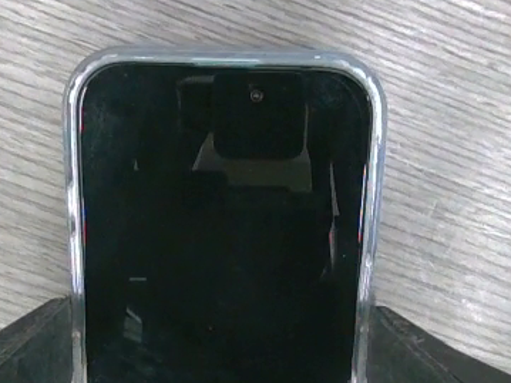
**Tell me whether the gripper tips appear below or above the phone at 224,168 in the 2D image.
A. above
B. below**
B.

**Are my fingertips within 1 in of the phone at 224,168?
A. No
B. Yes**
A.

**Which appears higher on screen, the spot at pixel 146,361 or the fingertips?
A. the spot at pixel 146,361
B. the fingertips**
B.

